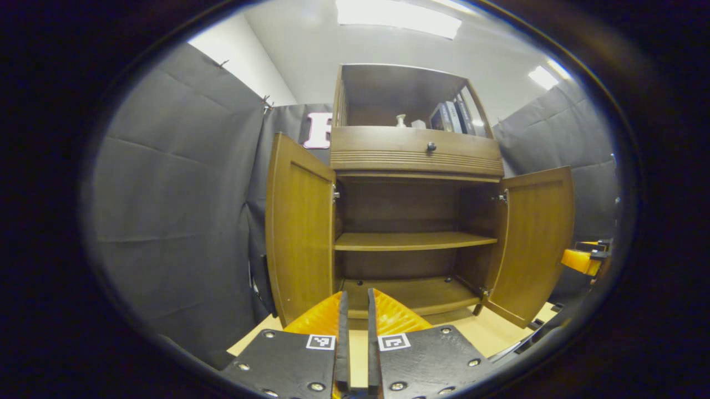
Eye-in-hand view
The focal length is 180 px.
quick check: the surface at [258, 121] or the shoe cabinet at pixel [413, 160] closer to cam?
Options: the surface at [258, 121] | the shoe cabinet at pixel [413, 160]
the shoe cabinet at pixel [413, 160]
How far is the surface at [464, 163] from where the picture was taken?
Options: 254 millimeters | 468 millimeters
468 millimeters
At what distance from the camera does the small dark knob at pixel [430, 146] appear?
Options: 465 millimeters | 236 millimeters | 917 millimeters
465 millimeters
